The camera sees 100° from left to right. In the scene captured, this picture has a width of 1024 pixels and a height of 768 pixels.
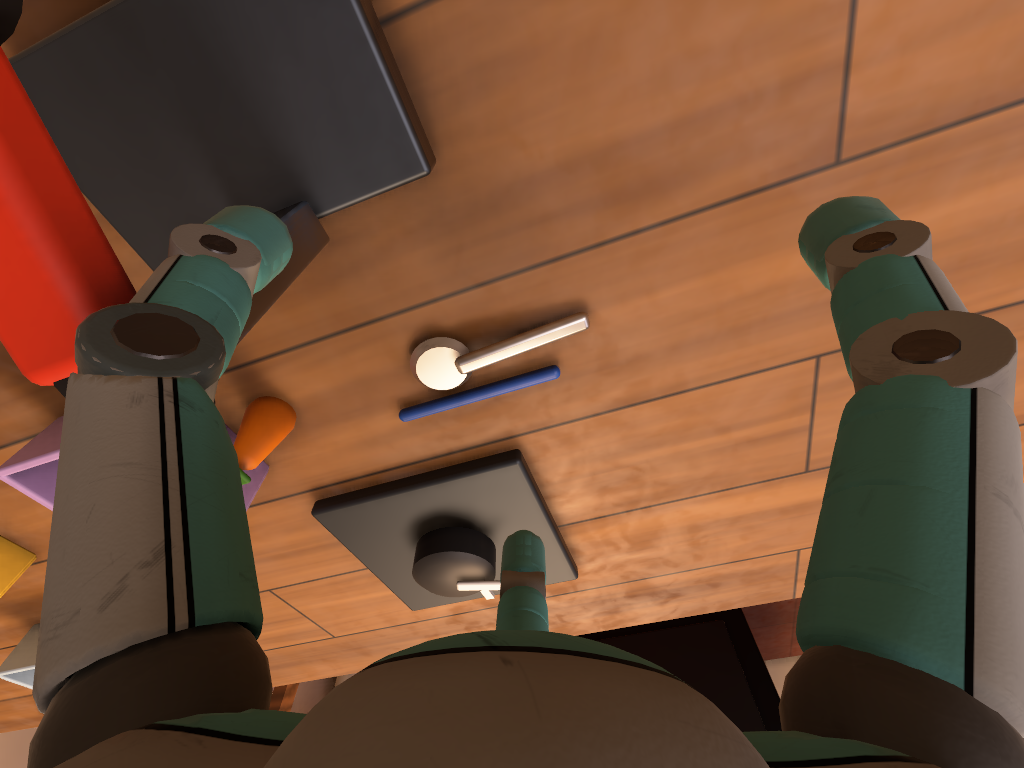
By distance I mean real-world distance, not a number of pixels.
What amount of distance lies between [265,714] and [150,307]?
3.01 inches

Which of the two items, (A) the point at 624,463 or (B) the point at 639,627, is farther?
(B) the point at 639,627

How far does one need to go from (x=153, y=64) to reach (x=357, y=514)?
11.51 inches

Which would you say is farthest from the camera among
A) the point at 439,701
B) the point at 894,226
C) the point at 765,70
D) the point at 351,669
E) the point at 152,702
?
the point at 351,669

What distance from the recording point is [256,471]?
0.321 metres

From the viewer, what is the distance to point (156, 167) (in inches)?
7.33

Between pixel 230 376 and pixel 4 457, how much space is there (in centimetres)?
20.8

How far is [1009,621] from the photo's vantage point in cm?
5.0

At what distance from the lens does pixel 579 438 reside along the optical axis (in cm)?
32.4

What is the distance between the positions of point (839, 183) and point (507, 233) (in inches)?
6.62

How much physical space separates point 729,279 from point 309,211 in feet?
0.727

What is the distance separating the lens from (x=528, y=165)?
0.210 metres

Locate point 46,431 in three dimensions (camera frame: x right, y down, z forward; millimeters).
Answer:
(-305, 31, 285)

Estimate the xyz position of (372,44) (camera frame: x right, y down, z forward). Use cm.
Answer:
(-5.2, -12.7, 16.3)

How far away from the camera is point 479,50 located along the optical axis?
0.183 metres

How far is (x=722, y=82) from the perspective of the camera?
0.192 m

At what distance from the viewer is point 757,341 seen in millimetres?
274

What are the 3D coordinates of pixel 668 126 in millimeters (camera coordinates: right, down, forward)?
(72, -119, 201)

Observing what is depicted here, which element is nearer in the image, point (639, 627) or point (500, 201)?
point (500, 201)

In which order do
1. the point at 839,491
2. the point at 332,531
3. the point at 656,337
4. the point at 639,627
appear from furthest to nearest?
1. the point at 639,627
2. the point at 332,531
3. the point at 656,337
4. the point at 839,491

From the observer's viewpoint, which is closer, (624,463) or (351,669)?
(624,463)

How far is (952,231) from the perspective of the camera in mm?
234

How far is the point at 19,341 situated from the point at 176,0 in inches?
5.37
